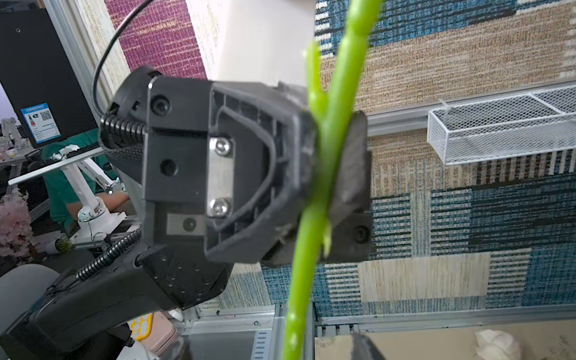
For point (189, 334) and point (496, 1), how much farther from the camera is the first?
263 millimeters

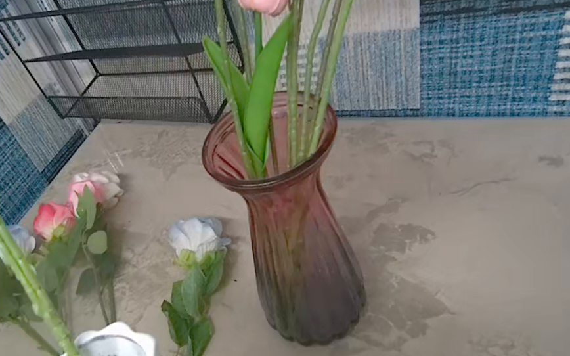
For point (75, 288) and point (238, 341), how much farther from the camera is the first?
96 millimeters

